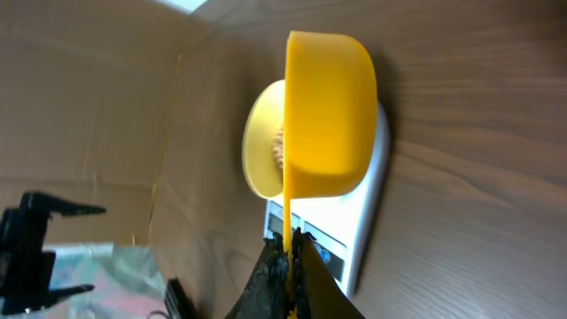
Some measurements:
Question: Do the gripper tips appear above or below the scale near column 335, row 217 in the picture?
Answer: below

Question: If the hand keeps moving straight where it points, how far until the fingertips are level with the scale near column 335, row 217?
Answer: around 16.6 centimetres

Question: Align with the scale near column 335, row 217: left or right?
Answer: right

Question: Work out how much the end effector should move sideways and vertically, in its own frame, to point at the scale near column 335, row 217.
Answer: right 5.4 centimetres, then down 10.3 centimetres

